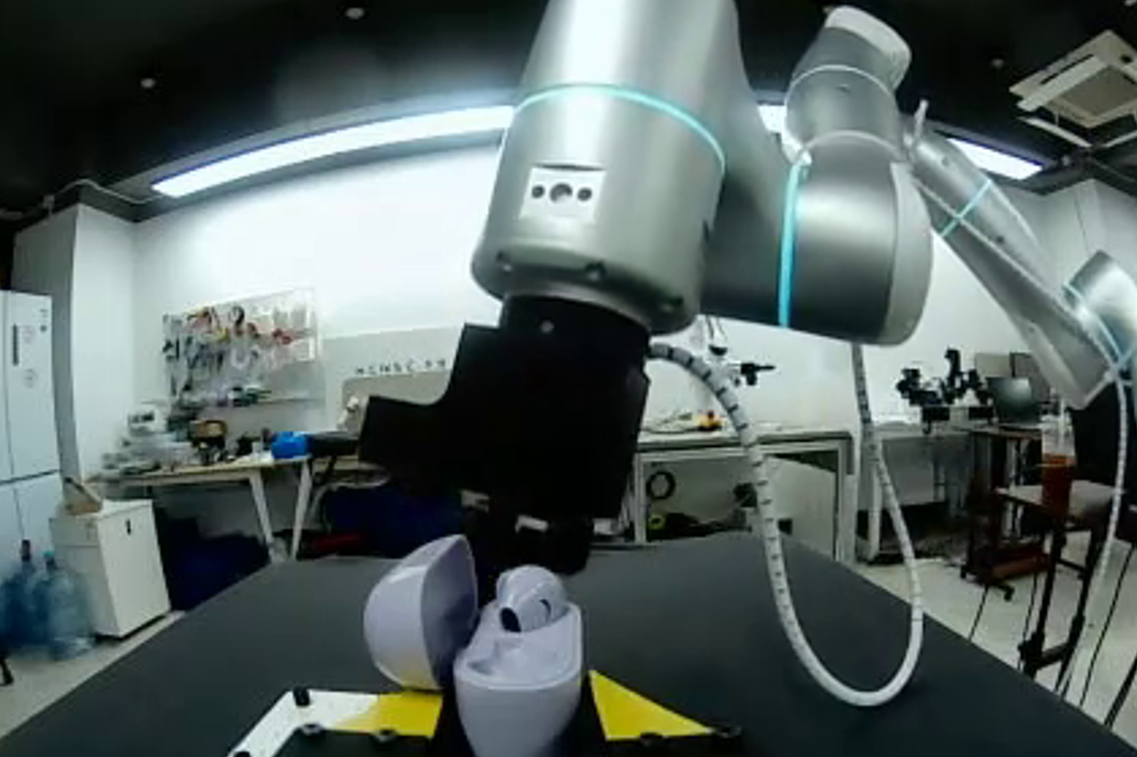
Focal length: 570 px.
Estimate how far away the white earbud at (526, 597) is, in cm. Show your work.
True size ≈ 1.4 cm
Opposite edges: (497, 602), (562, 593)
Size in the image = √((562 - 497)² + (602 - 593)²) = 66 px
Depth = focal length × true size / size in the image = 570 × 1.4 / 66 = 12.1 cm
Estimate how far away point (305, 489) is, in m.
2.64
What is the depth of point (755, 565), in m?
0.58
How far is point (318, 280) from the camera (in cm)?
312.7
